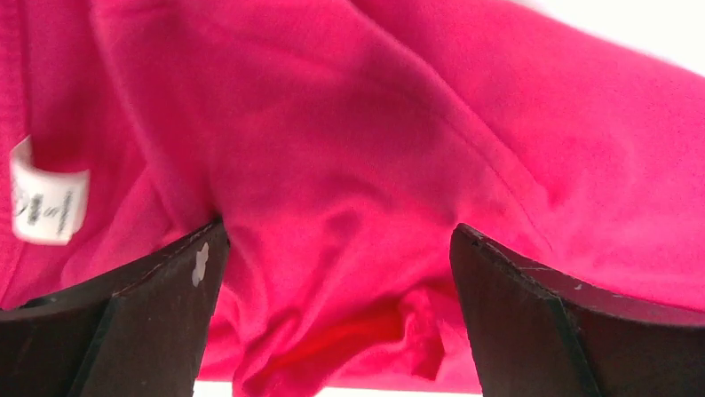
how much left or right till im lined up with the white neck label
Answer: Best guess: 0.086 meters left.
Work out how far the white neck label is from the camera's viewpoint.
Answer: About 0.113 meters.
